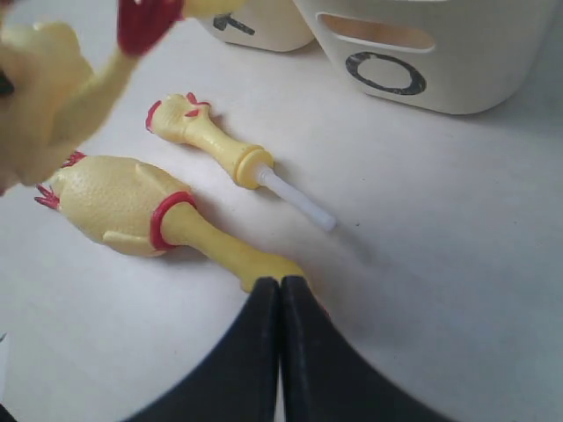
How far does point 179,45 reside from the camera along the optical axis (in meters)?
0.508

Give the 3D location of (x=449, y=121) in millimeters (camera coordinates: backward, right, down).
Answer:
(-347, 135, -57)

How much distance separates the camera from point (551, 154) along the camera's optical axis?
0.311m

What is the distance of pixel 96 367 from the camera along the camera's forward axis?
402mm

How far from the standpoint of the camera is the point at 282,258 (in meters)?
0.316

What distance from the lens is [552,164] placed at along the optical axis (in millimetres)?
308

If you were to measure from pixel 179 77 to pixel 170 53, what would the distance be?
0.043m

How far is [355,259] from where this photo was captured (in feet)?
1.110

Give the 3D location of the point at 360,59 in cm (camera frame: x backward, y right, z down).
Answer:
(-32.3, 5.9, -9.9)

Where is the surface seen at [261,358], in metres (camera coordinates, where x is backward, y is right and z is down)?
(-0.077, -0.003, 0.029)

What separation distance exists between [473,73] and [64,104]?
249 millimetres

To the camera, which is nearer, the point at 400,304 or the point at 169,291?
the point at 400,304

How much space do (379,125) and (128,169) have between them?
0.715 feet

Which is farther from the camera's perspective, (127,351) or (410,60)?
(127,351)

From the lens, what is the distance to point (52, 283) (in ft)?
1.509

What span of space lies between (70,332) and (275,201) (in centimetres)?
24.2

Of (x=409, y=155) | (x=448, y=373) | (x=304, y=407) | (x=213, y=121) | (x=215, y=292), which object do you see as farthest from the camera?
(x=213, y=121)

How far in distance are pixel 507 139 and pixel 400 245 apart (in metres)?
0.112

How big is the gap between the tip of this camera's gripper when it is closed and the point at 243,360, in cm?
4.4

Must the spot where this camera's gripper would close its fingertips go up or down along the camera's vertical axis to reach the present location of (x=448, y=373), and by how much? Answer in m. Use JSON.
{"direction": "down", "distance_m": 0.087}

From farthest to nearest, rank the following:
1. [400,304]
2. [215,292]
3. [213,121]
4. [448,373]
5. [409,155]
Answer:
[213,121]
[215,292]
[409,155]
[400,304]
[448,373]

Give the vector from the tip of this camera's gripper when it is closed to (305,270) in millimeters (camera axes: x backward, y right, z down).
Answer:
(-232, 21, 31)

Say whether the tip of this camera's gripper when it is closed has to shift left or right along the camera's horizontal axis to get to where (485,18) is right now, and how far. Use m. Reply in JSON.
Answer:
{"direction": "right", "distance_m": 0.115}

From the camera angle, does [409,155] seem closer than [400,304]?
No

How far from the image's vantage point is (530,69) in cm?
32.9

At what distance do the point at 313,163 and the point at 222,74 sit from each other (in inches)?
6.25

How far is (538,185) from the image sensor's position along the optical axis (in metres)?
0.307
